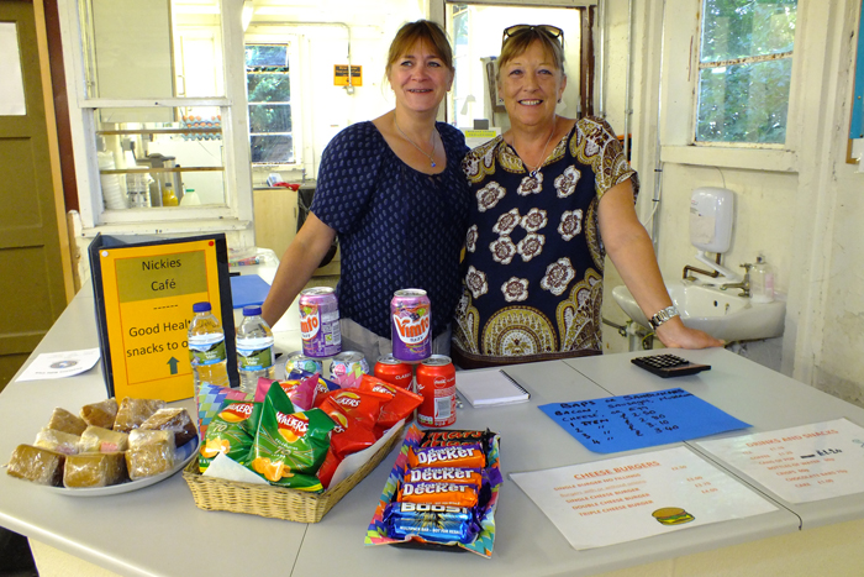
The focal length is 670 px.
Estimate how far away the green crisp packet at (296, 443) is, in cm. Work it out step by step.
Opposite edges: (278, 383), (254, 472)
Actual span ≈ 13.0 cm
Span in pixels = √((278 − 254)² + (472 − 383)²) = 92 px
Depth = focal length × actual span ÷ span in pixels = 670 × 13.0 ÷ 92 = 94.7 cm
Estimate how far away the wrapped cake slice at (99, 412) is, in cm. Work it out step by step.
Opposite edges: (80, 413), (117, 413)
Actual span ≈ 6.5 cm
Span in pixels = 117 − 80 = 37 px
Depth = focal length × actual span ÷ span in pixels = 670 × 6.5 ÷ 37 = 117.7 cm
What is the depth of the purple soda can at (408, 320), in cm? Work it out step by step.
Opposite edges: (410, 288), (412, 362)
Actual span ≈ 14.1 cm
Span in pixels = √((412 − 410)² + (362 − 288)²) = 74 px
Depth = focal length × actual span ÷ span in pixels = 670 × 14.1 ÷ 74 = 127.7 cm
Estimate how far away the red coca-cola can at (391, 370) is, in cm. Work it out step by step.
Opposite edges: (374, 366), (412, 383)
Actual span ≈ 7.8 cm
Span in pixels = √((412 − 374)² + (383 − 366)²) = 42 px
Depth = focal length × actual span ÷ span in pixels = 670 × 7.8 ÷ 42 = 124.4 cm
